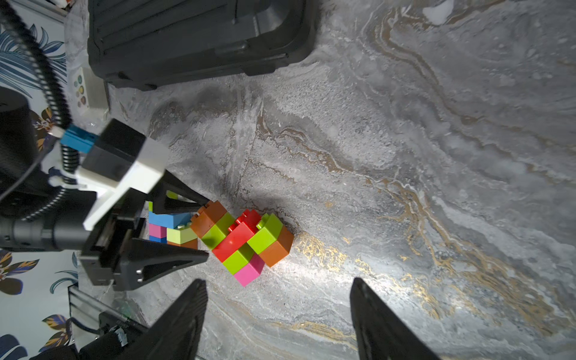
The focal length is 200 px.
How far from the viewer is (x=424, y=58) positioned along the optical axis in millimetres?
180

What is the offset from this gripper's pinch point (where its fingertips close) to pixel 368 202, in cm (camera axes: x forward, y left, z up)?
(10.9, -9.0, 2.6)

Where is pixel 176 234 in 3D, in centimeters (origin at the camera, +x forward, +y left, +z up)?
(30.0, 15.4, -8.1)

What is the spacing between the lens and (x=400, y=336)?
0.203 ft

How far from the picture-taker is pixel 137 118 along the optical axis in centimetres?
39.8

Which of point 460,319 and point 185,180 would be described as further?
point 185,180

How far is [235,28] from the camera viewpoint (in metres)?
0.188

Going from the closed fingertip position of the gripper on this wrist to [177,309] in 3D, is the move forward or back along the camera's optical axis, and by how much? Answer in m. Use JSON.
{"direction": "back", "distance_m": 0.021}

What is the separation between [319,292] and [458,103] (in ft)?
0.720

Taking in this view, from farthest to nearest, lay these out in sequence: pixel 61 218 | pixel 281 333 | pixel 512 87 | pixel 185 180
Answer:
pixel 185 180, pixel 281 333, pixel 61 218, pixel 512 87

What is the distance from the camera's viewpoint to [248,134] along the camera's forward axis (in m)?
0.272

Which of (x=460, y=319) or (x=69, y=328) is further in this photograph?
(x=69, y=328)

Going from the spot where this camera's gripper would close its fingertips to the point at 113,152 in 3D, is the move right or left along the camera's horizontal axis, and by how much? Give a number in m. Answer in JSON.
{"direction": "left", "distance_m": 0.126}

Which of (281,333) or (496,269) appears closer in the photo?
(496,269)

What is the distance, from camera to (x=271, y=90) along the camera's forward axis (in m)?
0.255

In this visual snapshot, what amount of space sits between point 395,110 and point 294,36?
0.374ft

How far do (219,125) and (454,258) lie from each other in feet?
0.993

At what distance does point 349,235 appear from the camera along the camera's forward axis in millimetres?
214

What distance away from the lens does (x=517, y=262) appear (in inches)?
6.12

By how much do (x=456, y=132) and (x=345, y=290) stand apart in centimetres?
17.5

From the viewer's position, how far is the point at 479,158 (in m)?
0.164

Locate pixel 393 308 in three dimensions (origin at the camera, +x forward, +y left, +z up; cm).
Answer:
(19.6, -11.1, -12.0)

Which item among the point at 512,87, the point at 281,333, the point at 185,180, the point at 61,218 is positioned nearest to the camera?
the point at 512,87

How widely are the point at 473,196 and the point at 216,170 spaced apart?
0.290 m

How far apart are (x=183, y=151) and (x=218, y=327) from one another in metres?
0.263

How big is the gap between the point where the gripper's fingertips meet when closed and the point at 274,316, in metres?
0.203

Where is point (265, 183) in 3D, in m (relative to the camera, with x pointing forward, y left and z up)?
(0.262, 0.018, -0.009)
